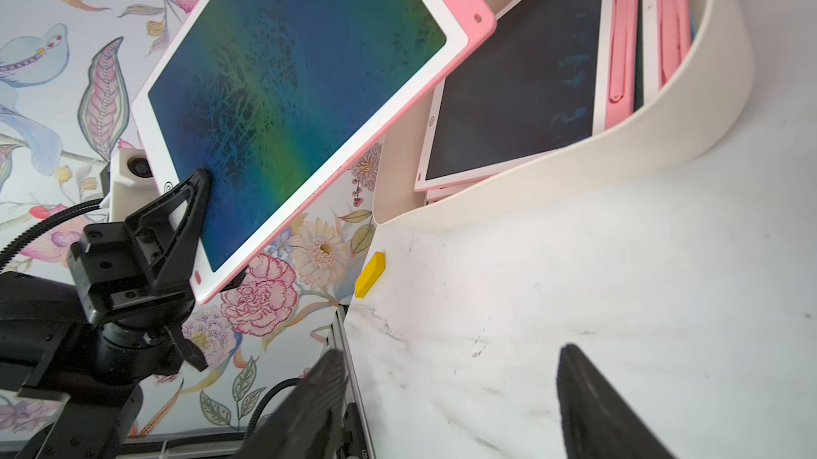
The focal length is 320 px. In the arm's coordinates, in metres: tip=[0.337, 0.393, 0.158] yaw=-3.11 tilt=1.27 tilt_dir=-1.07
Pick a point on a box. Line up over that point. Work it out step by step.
Box: pixel (693, 129)
Going straight down, the gripper lands at: (678, 389)
Offset right in the picture: about 0.059 m
Offset up in the picture: about 0.102 m
Picture right, in the arm's axes = (cos(yaw), sin(yaw)) = (cos(-3.11), sin(-3.11)) = (-1.000, -0.032)
Picture up, in the arm's axes = (-sin(yaw), cos(yaw)) = (0.032, -1.000)
Move = offset right * picture right + offset up * picture up = 0.059 * (-1.000, -0.032) + 0.102 * (0.032, -1.000) = (-0.056, -0.104) m
Goal = tip + move = (0.337, 0.393) + (-0.056, -0.104) = (0.281, 0.289) m
Distance to move = sqrt((-0.056)^2 + (-0.104)^2) = 0.118 m
Lined up before moving (within 0.02 m)? 0.118 >= 0.02, so no
